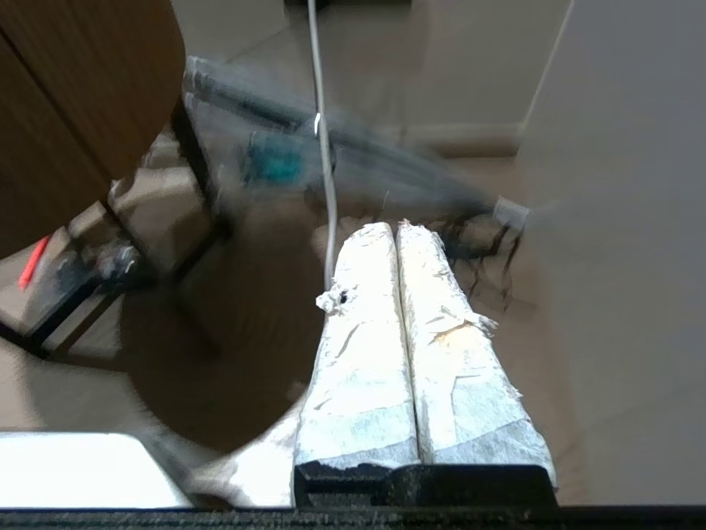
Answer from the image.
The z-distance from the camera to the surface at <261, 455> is 70.0 cm.
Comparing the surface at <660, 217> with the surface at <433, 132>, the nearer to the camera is the surface at <660, 217>.
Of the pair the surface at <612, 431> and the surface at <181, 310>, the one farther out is the surface at <181, 310>.
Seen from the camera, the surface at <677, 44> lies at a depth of 44.0 cm.
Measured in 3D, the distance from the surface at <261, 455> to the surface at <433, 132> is 62.7 cm.
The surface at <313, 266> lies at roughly 82.6 cm from the camera.
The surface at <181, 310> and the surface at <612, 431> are 66.0 cm apart.
